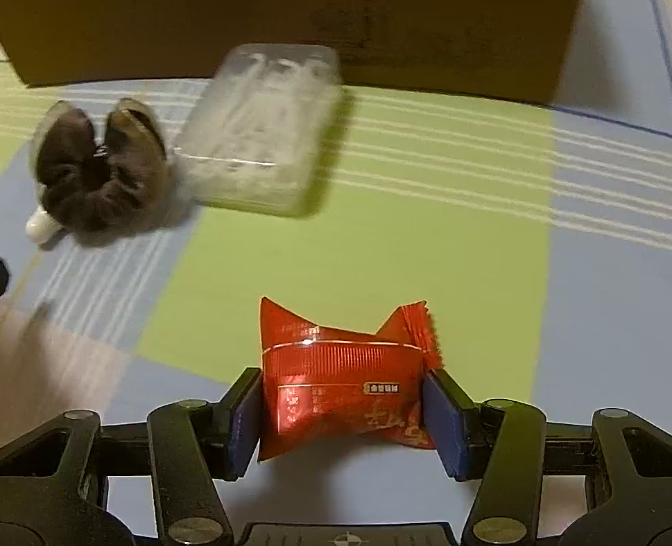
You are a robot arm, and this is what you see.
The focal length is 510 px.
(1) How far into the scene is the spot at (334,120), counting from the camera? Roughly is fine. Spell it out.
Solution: Twenty-four centimetres.
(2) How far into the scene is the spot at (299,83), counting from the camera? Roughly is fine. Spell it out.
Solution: Twenty-two centimetres.
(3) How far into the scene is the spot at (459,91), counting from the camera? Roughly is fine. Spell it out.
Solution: Twenty-four centimetres.
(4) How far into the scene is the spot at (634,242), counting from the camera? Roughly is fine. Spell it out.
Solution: Nineteen centimetres.
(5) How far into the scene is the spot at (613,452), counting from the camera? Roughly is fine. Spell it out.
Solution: Seven centimetres.
